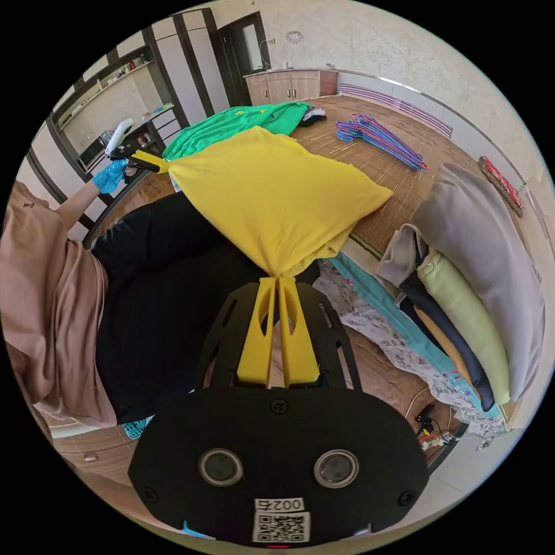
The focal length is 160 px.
- Give the depth of the surface at (x=223, y=409) relative to the camera. Measure in cm. Just the number.
= 4.2
- 10cm — is the surface at (x=377, y=261) closer than that to the camera?
= No.
- I need to know which of the surface at (x=385, y=238) and the surface at (x=295, y=341) is farther from the camera.
= surface at (x=385, y=238)
- Along the viewing direction, how far away is the surface at (x=303, y=136)? Measure in cm. Just the number.
= 42.8
- Which is nearer to the camera, would you say: the surface at (x=385, y=201) or the surface at (x=415, y=297)?
= surface at (x=415, y=297)
- Any idea how far the surface at (x=385, y=238) is from the surface at (x=385, y=201)? Measure in cm. Just the number.
= 11.2
